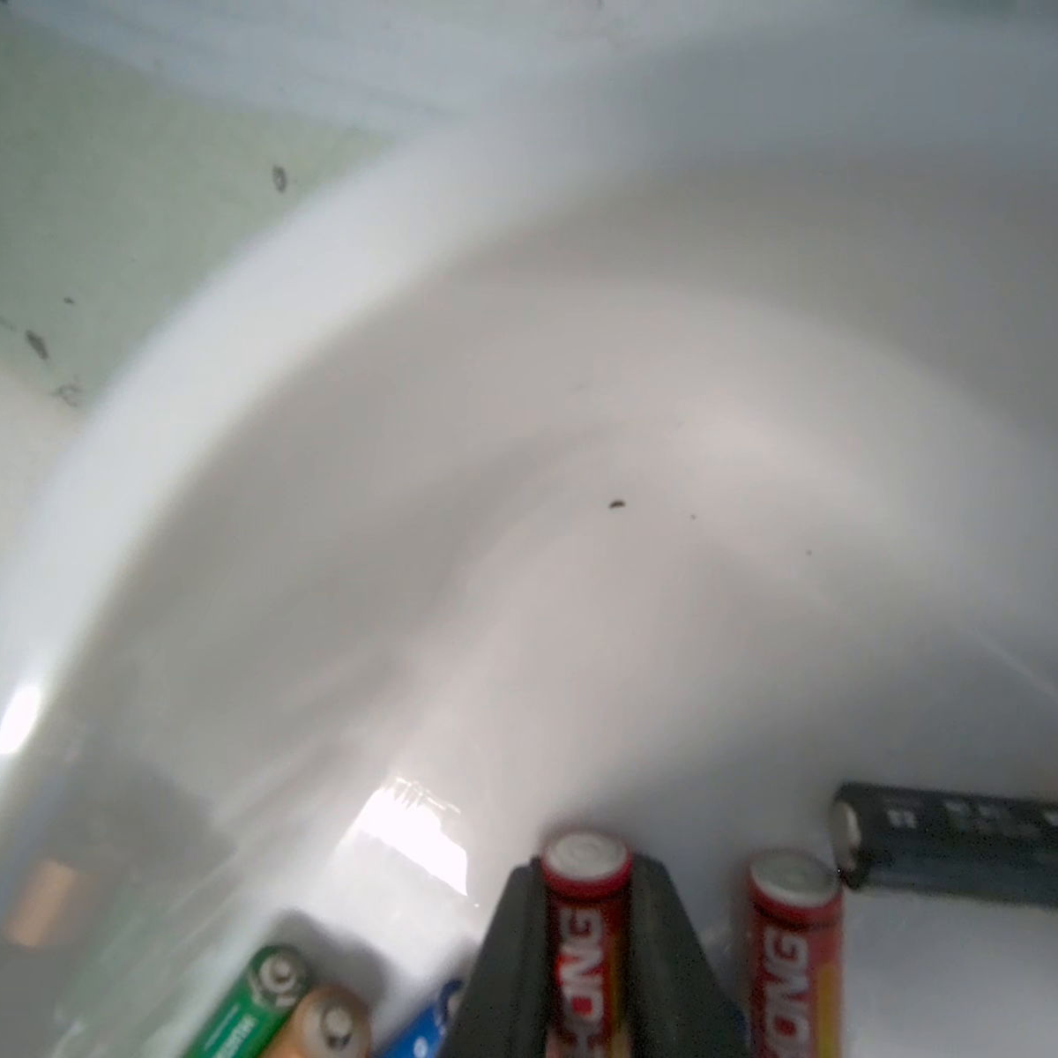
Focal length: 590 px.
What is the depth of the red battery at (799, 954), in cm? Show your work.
Physical size ≈ 1.3 cm
Edges: (750, 954), (841, 954)
Size in the image = 841 − 750 = 91 px
Depth = focal length × physical size / size in the image = 590 × 1.3 / 91 = 8.4 cm
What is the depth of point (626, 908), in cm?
8.7
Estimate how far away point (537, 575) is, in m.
0.094
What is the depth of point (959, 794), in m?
0.089
